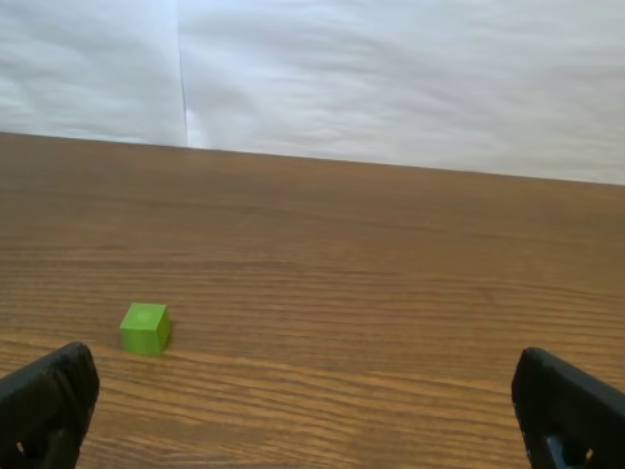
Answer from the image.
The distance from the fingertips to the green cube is 0.237m.
